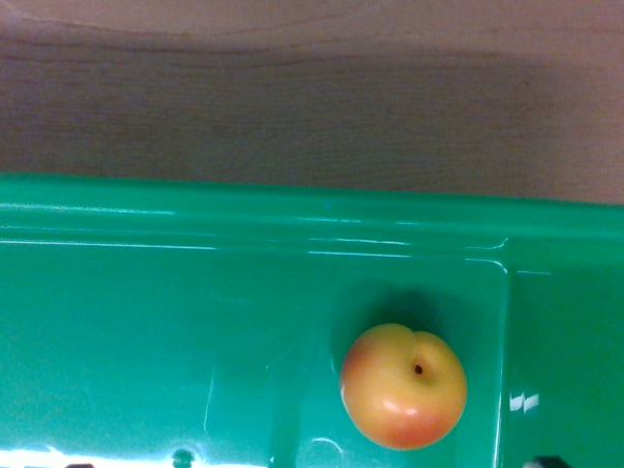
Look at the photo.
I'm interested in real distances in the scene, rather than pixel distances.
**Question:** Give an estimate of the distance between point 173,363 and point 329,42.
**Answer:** 0.187 meters

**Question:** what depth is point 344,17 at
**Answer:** 0.336 meters

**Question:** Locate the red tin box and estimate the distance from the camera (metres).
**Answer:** I don't see a red tin box.

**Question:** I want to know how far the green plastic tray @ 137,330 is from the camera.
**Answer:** 0.338 meters

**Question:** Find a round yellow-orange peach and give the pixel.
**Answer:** 403,385

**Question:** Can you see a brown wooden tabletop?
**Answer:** yes

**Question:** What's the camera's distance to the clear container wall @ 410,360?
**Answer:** I don't see the clear container wall anywhere in the frame.

